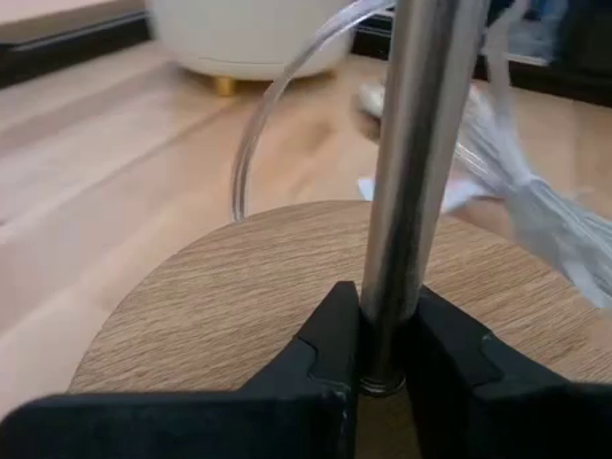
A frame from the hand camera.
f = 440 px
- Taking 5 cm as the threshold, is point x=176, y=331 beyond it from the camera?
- Yep
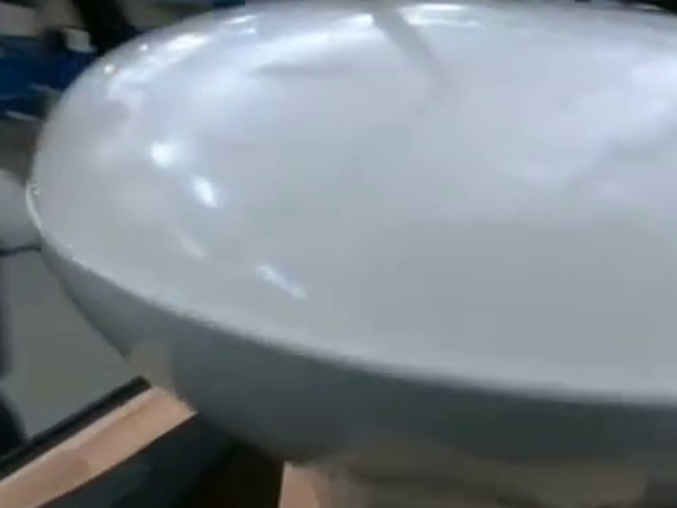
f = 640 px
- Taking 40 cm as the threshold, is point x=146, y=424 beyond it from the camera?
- Yep
